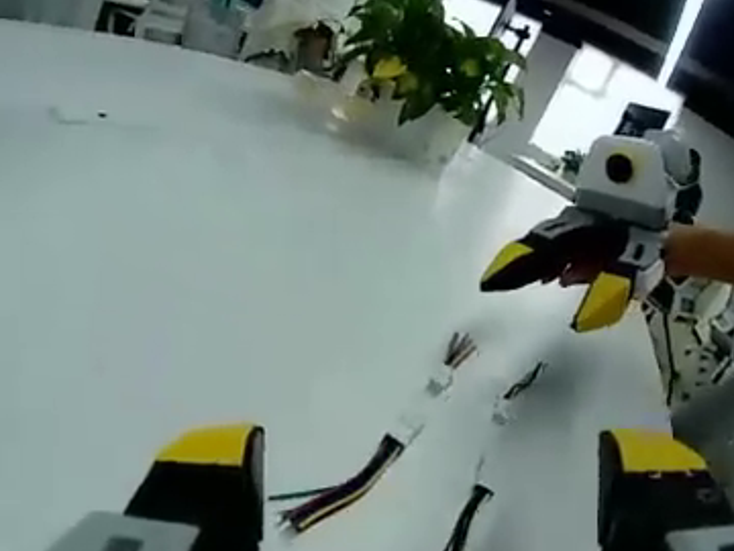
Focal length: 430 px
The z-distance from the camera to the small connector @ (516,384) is 26.5cm.
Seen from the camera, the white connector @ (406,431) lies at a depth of 19.4cm.
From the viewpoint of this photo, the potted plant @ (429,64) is 67.1cm away.
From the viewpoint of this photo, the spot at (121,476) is 11.6cm away.
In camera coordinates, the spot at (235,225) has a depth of 29.8cm.
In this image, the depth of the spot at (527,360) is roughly 30.0cm.
